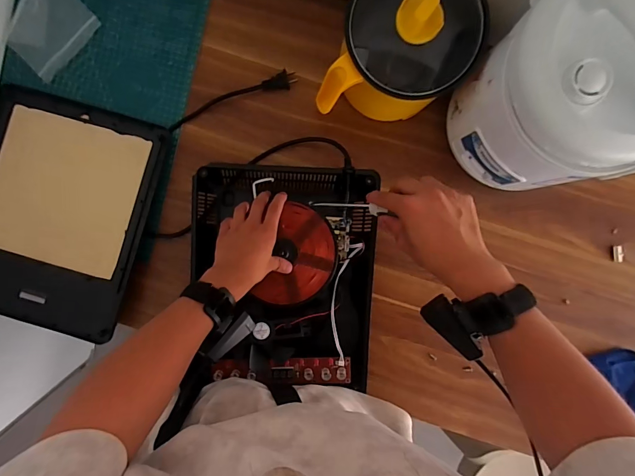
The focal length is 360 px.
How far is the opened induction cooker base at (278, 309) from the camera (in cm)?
55.5
